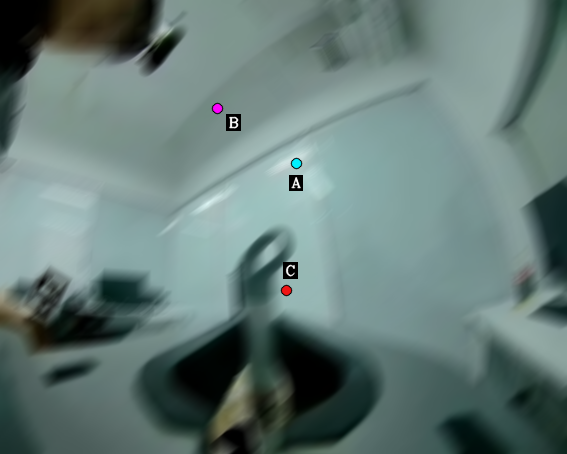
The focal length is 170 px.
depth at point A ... 4.8 ft
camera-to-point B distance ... 7.2 ft
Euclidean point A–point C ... 3.5 ft
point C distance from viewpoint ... 4.2 ft
